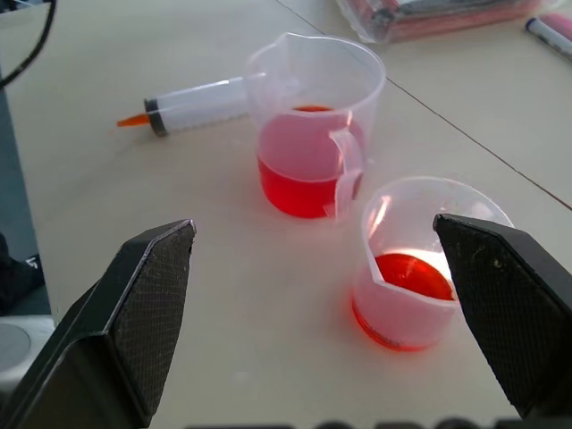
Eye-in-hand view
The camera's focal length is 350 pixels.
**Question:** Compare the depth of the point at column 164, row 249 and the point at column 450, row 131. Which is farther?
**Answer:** The point at column 450, row 131, by depth.

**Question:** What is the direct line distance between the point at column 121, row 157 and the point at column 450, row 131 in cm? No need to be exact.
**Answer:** Close to 33 cm.

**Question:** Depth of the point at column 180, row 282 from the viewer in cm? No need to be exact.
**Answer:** It's roughly 9 cm from the lens.

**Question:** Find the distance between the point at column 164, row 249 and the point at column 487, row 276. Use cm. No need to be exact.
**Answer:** Just about 7 cm.

